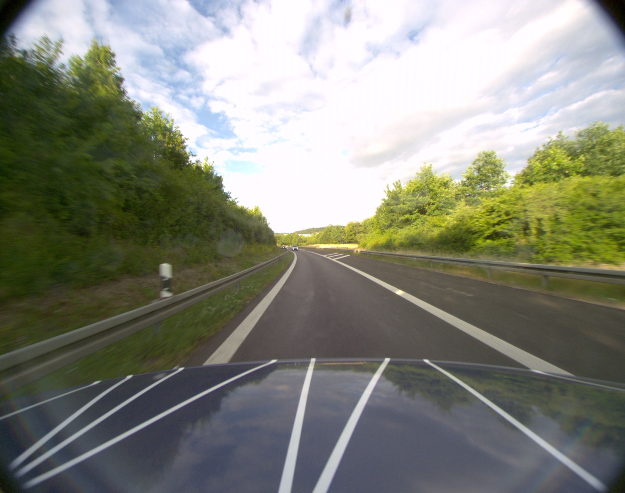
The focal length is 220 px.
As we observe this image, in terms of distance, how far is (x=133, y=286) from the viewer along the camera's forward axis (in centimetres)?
660

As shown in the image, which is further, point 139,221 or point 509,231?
point 509,231

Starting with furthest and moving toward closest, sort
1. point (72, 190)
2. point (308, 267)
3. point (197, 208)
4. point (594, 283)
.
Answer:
point (308, 267)
point (197, 208)
point (72, 190)
point (594, 283)

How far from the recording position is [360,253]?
2705 cm

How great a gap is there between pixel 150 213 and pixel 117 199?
3.85 ft

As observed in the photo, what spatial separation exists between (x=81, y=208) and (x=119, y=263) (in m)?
2.22

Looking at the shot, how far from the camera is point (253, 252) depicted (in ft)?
71.3

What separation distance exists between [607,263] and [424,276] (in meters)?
5.99

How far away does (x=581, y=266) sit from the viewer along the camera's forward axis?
8.70 metres

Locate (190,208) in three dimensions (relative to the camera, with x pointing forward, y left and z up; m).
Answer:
(11.93, 6.71, 2.19)

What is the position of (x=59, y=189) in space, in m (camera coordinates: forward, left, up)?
(5.68, 6.58, 1.54)

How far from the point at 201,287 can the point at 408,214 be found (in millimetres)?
30823

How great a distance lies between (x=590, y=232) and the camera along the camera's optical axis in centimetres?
894

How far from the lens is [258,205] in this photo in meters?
59.2

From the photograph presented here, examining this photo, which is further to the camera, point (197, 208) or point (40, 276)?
point (197, 208)

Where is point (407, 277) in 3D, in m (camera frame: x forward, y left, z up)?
(10.27, -4.39, -1.34)

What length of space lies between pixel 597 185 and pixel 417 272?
354 inches

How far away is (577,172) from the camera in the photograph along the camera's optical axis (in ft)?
55.5

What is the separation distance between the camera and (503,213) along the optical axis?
12294mm

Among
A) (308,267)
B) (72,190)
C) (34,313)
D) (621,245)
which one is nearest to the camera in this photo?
(34,313)

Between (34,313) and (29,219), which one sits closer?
(34,313)

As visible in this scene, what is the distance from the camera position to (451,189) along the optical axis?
28437 millimetres

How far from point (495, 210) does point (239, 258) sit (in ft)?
57.3
